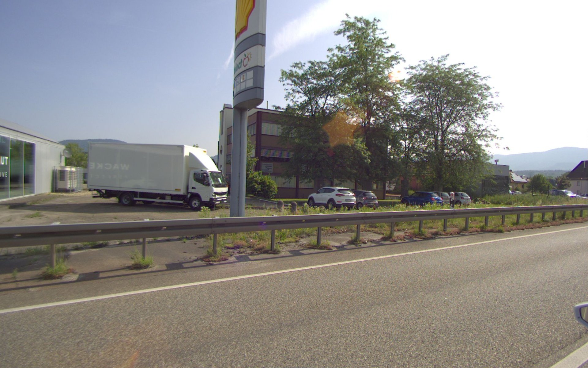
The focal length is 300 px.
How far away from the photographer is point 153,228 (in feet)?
17.5

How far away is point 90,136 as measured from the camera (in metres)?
17.5

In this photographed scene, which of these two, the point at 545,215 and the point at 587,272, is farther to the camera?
the point at 545,215

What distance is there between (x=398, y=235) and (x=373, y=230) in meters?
1.20

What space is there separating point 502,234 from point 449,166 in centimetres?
2844

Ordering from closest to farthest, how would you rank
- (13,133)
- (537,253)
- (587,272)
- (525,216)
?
(587,272), (537,253), (525,216), (13,133)

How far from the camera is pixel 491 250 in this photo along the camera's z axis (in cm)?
746

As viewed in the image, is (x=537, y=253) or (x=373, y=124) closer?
(x=537, y=253)

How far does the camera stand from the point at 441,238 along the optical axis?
29.6 feet

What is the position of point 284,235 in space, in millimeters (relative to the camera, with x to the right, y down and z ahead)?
(-328, 1305, 8232)

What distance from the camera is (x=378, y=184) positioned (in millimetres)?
44536

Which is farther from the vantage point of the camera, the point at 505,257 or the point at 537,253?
the point at 537,253

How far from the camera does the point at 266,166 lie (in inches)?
1426

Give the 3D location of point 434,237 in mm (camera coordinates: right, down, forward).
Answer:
(4161, 1480, 9093)

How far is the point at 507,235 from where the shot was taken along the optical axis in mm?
9565

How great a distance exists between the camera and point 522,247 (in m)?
7.94

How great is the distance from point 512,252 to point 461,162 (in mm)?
33750

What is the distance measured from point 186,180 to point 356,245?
12.1m

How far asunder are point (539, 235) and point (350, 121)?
1988 centimetres

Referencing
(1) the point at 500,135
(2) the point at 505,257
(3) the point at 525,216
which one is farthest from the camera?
(1) the point at 500,135

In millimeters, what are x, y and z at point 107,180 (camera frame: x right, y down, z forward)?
(-10796, -314, 17246)

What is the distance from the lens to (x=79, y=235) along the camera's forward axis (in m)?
4.78

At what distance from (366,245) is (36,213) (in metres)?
13.5
